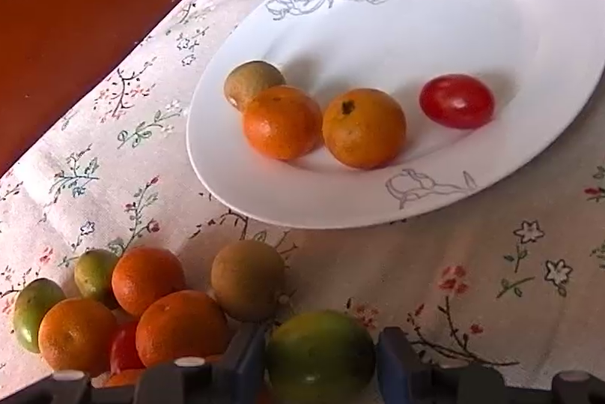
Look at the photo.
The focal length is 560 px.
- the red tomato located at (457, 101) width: 0.8 inches.
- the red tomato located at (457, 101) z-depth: 7.7 inches.
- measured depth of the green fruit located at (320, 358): 5.2 inches.
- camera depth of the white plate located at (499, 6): 9.5 inches.
